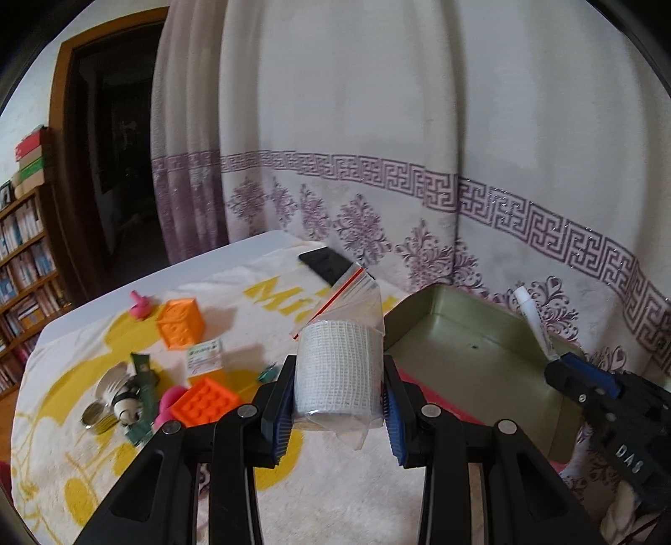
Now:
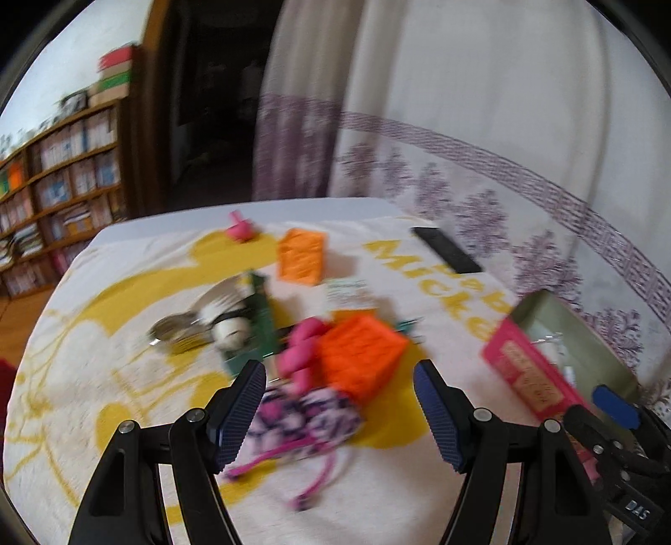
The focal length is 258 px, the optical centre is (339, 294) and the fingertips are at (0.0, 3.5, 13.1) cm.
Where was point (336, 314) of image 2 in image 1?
[191, 380]
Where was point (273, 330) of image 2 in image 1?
[152, 403]
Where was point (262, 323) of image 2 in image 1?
[145, 397]
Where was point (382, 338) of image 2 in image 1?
[220, 398]
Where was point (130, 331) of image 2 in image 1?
[73, 419]
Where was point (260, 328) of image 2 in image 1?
[145, 403]
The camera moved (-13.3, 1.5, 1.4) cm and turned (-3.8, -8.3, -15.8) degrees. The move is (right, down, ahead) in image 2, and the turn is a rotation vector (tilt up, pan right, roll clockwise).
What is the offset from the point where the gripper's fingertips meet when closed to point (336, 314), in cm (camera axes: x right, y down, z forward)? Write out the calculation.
In image 1: (191, 380)
Lens distortion: too large to triangulate
Depth ≈ 23.9 cm
Right of the camera = (x - centre x) × depth / focal length = (336 - 339) × 23.9 / 258 = -0.3 cm
Down from the camera = (y - centre y) × depth / focal length = (314 - 294) × 23.9 / 258 = 1.9 cm
Offset = (right, down, depth) - fingertips = (-0.3, 1.9, 23.9) - (0.0, 3.5, 13.1) = (-0.3, -1.6, 10.8) cm
Between the fingers? no
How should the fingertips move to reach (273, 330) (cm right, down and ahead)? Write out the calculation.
In image 1: (152, 403)
Lens distortion: too large to triangulate
Depth ≈ 23.0 cm
Right of the camera ≈ -6.1 cm
Down from the camera ≈ 3.3 cm
Offset = (right, down, depth) - fingertips = (-6.1, 3.3, 23.0) - (0.0, 3.5, 13.1) = (-6.1, -0.2, 9.9) cm
Between the fingers? no
